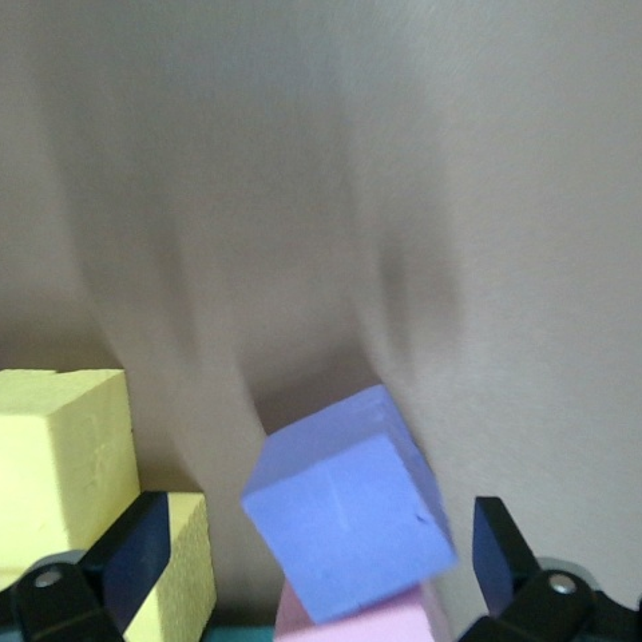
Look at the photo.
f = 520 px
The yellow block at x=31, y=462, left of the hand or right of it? Left.
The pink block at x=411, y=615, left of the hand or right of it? Right.
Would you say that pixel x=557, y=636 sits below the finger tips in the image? Yes.
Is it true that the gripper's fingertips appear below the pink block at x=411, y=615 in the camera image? No.
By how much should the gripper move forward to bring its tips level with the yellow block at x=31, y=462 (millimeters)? 21mm.
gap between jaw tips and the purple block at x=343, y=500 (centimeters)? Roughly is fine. 1cm.
